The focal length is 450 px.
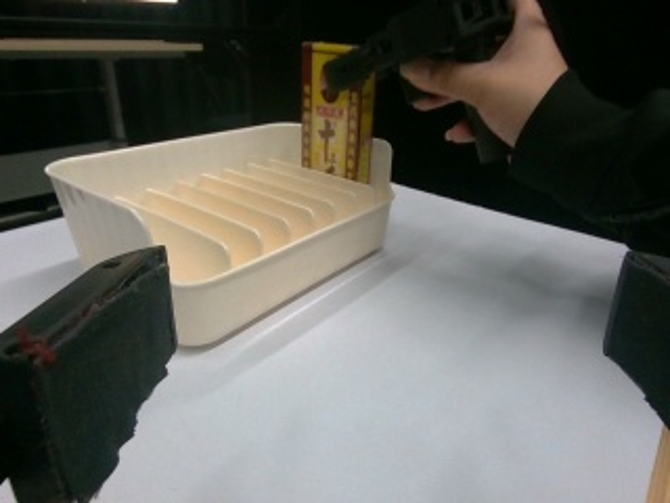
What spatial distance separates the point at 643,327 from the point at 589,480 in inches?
6.41

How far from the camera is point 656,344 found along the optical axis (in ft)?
0.255

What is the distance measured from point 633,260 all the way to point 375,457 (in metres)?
0.163

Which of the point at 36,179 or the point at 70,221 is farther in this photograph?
the point at 36,179

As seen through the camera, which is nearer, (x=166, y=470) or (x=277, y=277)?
(x=166, y=470)

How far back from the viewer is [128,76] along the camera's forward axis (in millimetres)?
2143

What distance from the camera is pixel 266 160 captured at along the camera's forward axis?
17.19 inches

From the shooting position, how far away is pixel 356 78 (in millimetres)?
327

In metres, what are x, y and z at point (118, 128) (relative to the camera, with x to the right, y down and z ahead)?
(-0.811, -0.459, 1.709)

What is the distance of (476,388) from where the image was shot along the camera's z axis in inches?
9.99

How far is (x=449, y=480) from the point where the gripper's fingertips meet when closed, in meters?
0.136

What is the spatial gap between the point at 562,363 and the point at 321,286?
17.2 cm

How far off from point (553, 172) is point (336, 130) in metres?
0.173

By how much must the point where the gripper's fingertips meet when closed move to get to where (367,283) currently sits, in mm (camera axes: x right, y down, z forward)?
(12, 19, 242)

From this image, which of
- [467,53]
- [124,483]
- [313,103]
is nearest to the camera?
[124,483]

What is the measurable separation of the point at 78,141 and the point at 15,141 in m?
0.241

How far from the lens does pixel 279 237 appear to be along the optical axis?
1.034 feet

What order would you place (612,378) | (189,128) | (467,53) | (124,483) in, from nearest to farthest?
(124,483) < (612,378) < (467,53) < (189,128)

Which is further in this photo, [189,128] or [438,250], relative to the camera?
[189,128]

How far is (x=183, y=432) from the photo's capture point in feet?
0.720

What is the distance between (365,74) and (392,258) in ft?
0.504

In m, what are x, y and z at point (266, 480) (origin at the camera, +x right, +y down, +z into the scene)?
(-0.030, 0.100, 0.198)

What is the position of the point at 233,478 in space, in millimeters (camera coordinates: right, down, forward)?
(-44, 99, 198)

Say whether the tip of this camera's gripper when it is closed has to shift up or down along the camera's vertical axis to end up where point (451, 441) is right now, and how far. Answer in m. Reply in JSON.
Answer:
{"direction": "down", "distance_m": 0.087}

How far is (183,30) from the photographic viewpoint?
1267 millimetres

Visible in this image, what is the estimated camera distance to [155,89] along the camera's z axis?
227.2cm

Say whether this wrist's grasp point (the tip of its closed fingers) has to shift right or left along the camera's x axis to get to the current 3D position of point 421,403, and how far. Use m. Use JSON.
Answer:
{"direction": "right", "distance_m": 0.034}
